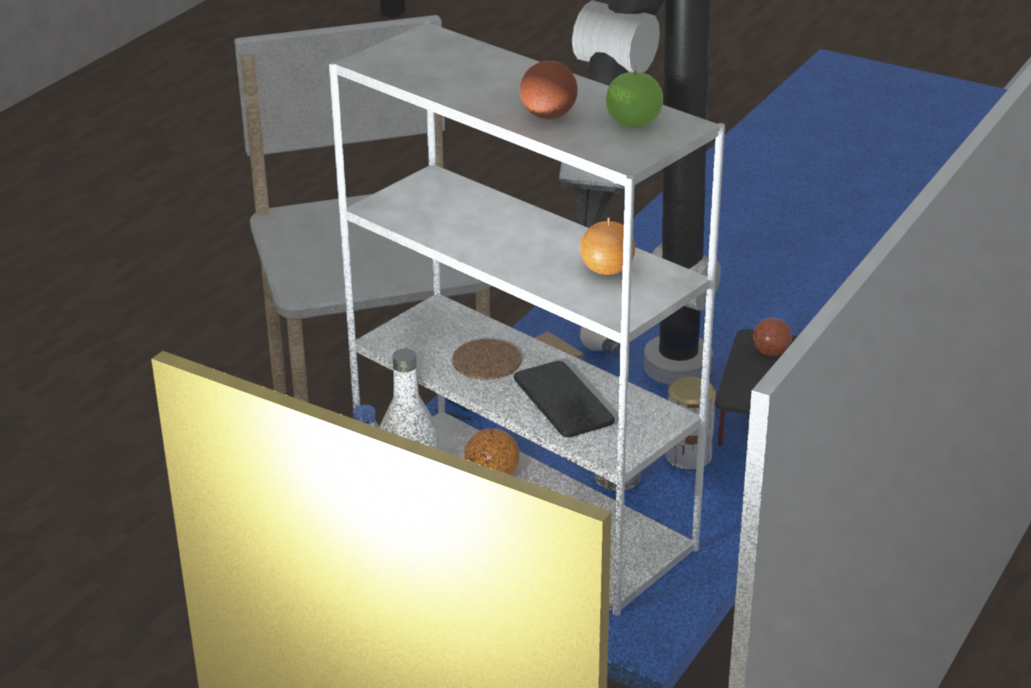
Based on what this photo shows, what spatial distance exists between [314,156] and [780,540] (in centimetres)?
314.1

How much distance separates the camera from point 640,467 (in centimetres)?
217.8

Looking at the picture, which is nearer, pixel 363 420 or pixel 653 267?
pixel 653 267

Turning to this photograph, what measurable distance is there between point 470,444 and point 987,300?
819mm

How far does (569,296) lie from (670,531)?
43.8 cm

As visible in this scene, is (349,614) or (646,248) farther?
(646,248)

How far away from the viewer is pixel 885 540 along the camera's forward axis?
8.198 feet

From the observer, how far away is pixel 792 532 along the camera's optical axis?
2.069 meters

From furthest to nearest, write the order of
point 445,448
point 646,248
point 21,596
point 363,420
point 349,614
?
point 21,596 > point 646,248 > point 445,448 > point 363,420 > point 349,614

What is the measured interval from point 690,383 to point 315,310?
3.749 ft

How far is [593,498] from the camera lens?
2448 millimetres

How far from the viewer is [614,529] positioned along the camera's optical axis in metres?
2.390

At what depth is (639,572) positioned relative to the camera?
2315 mm

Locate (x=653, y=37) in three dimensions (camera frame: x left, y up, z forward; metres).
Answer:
(-0.182, 0.404, 2.333)

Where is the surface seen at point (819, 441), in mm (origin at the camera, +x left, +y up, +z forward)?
(-355, -113, 2063)

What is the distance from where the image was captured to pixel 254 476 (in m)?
2.071

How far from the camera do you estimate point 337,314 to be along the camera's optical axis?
426.1 centimetres
